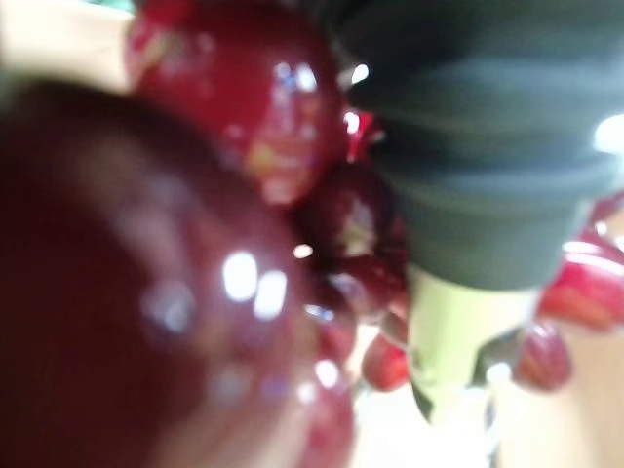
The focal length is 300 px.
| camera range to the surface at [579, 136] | 60 millimeters. |
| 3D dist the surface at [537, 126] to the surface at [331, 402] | 77 millimeters. |
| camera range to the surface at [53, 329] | 50 millimeters. |
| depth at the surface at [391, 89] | 70 millimeters. |
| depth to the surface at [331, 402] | 79 millimeters. |
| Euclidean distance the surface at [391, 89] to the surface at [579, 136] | 39 millimeters. |
